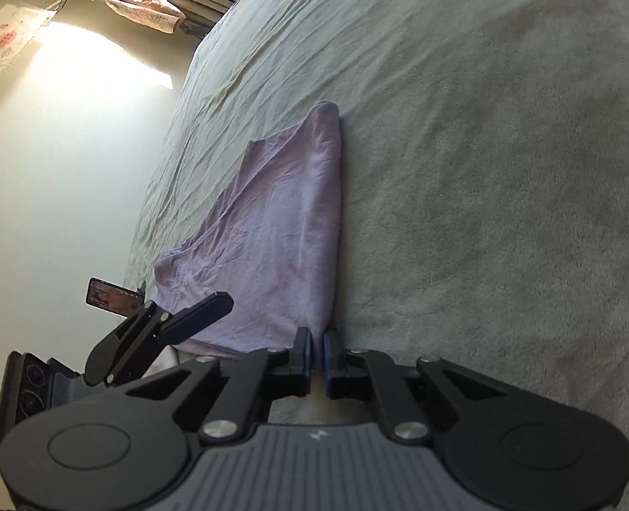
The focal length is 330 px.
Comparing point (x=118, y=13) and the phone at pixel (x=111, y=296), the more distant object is point (x=118, y=13).
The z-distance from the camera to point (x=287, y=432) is 5.5 cm.
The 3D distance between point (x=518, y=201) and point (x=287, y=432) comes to 10.1 cm.
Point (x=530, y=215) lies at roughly 9.1 cm from the camera.
